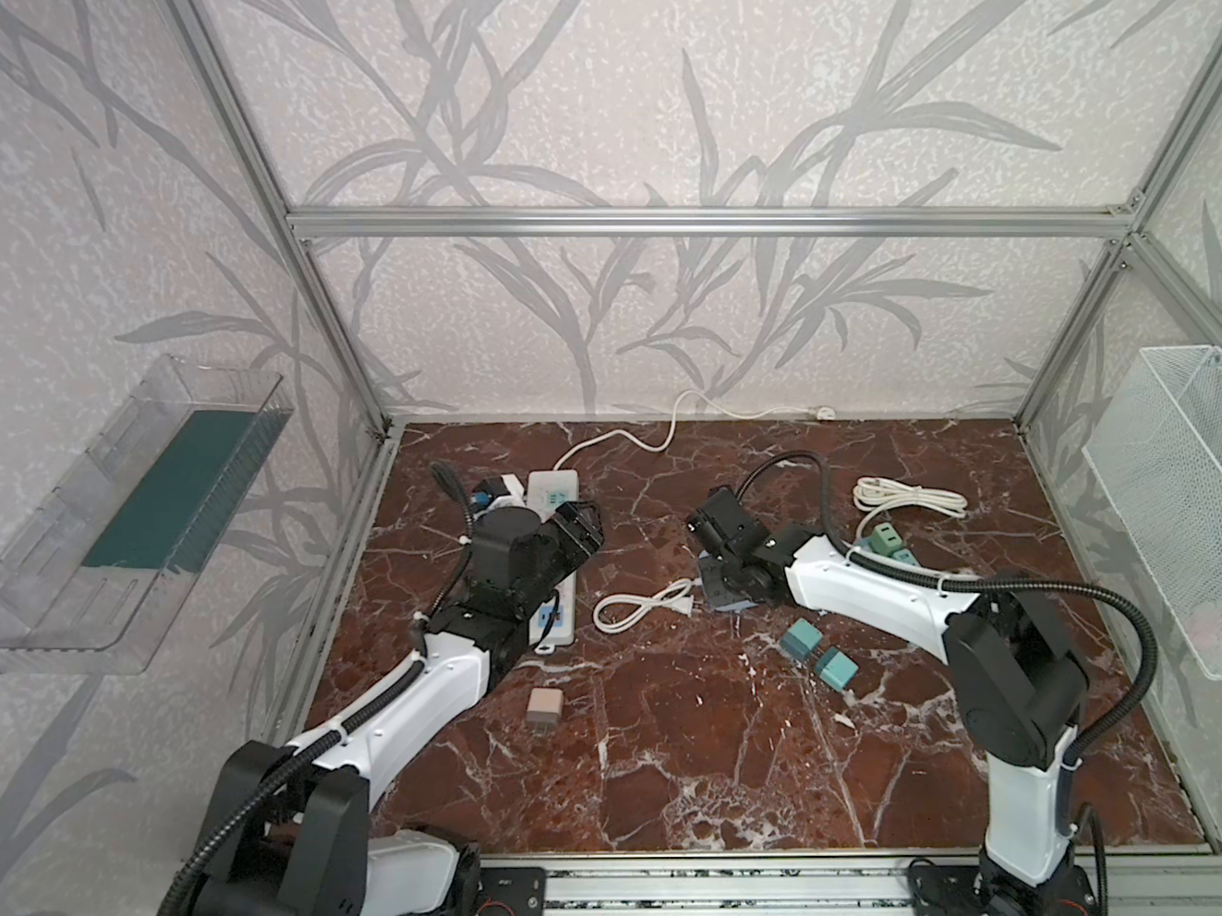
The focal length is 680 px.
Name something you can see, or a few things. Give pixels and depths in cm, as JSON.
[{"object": "white power strip cable", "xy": [823, 414], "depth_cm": 125.8}, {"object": "coiled white cable", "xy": [869, 495], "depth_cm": 111.2}]
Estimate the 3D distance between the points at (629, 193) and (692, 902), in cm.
90.9
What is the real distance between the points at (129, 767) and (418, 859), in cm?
38.3
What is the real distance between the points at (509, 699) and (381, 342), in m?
0.642
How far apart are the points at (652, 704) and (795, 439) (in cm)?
54.9
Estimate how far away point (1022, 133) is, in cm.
90.0
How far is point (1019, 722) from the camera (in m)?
0.497
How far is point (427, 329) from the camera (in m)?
1.137
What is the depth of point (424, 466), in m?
1.183
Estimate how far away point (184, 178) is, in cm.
80.0
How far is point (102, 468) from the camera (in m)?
0.682
